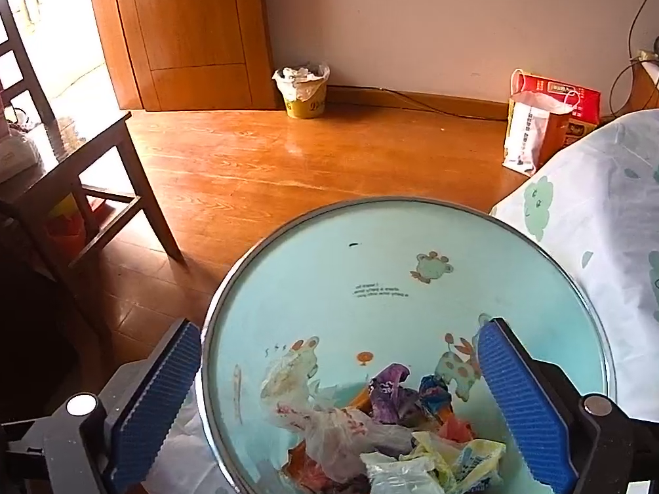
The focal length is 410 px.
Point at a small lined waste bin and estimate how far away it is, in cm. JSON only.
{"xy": [303, 86], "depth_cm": 161.5}
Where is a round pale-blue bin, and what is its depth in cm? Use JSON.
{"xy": [376, 281], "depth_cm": 30.9}
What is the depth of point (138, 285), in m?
1.032
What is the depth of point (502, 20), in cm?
137.4
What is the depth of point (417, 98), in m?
1.684
